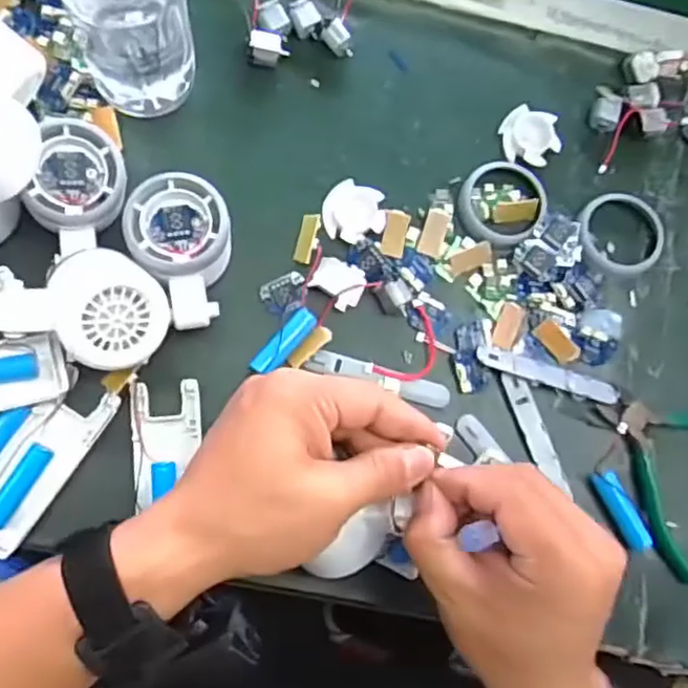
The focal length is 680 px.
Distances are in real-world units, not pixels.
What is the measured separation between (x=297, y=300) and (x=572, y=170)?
21.3 cm

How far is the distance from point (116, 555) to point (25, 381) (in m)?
0.149

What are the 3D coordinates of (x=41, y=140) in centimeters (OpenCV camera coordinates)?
(-16.2, -10.9, 36.2)

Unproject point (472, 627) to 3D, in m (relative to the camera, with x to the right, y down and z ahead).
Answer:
(0.060, 0.132, 0.318)

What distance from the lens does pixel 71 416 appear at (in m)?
0.389

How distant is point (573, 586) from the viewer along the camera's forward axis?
0.954 ft

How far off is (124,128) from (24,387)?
178 mm

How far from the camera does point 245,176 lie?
44.8 cm

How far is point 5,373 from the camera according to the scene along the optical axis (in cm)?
38.0

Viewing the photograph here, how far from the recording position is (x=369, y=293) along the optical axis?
437mm

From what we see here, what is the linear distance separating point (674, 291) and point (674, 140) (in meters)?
0.107

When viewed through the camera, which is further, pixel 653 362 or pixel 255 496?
pixel 653 362

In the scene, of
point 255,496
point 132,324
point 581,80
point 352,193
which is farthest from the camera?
point 581,80

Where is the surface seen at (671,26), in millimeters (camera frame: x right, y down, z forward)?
(234, -227, 487)

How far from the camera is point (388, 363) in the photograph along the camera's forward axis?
1.417ft

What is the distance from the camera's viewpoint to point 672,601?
0.424 m

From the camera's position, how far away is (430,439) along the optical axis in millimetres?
336

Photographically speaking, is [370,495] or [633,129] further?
[633,129]

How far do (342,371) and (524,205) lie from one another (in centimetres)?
16.6

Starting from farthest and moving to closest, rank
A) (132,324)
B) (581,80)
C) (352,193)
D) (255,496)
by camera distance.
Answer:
(581,80), (352,193), (132,324), (255,496)

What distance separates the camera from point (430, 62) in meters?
0.473

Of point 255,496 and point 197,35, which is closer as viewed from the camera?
point 255,496

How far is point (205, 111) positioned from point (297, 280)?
0.133m
